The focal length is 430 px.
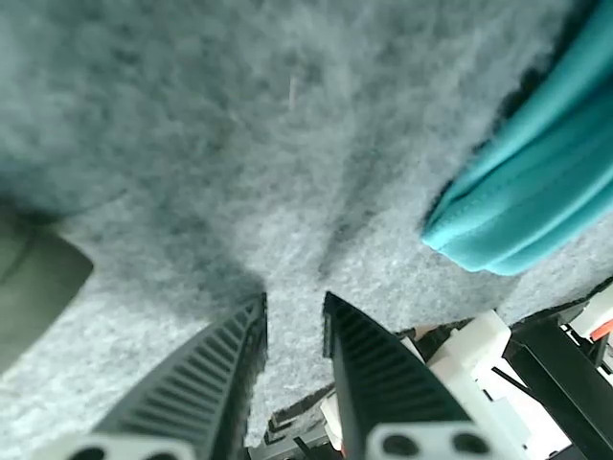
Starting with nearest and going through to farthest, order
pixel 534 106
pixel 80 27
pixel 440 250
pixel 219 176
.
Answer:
pixel 80 27, pixel 219 176, pixel 534 106, pixel 440 250

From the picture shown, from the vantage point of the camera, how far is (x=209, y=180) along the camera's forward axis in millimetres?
81

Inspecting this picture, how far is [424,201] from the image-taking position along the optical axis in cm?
11.6

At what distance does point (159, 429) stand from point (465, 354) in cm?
18.1

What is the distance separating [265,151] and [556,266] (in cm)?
20.3

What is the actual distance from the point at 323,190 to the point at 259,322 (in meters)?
0.04

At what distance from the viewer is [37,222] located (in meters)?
0.07

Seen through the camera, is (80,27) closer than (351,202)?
Yes

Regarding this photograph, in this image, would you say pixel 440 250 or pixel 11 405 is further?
pixel 440 250

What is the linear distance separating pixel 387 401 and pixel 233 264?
1.77 inches

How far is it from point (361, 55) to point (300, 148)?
0.066ft

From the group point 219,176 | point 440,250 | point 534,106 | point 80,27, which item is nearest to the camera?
point 80,27

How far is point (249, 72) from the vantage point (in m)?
0.07

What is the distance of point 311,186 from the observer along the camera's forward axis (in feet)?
0.31

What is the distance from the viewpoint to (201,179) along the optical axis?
3.15 inches

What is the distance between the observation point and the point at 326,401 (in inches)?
8.27

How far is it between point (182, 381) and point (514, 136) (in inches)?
3.79

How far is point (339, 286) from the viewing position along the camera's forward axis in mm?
131

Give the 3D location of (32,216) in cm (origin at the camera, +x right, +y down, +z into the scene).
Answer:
(-4.5, -0.2, 7.1)

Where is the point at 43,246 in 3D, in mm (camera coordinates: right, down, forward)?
(-39, 2, 66)

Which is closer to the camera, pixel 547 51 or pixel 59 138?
pixel 59 138

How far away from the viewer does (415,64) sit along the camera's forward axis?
0.268ft

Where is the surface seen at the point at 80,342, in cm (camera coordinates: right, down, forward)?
(-5.1, 2.5, 9.9)
